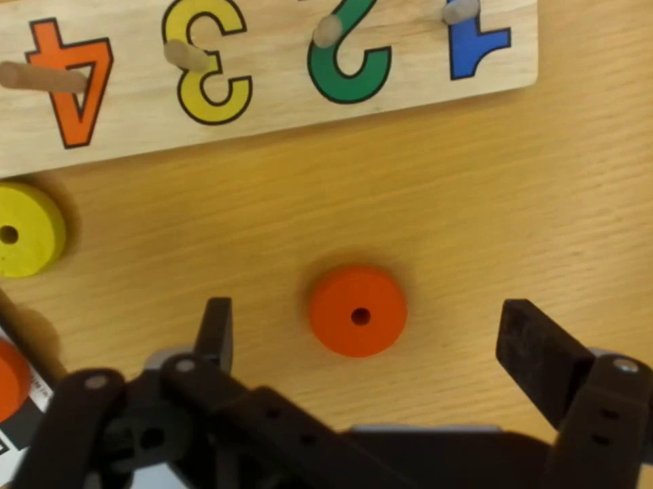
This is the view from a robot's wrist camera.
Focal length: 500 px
Input: For a vector drawn from the orange disc at (357,313) to the yellow disc at (13,226) in image coordinates, does its horizontal component point left or right?
Output: Left.
Input: Would the left-right distance between the yellow disc at (13,226) and the orange disc at (357,313) start shrinking if the yellow disc at (13,226) rolled toward the left of the picture?
Output: No.
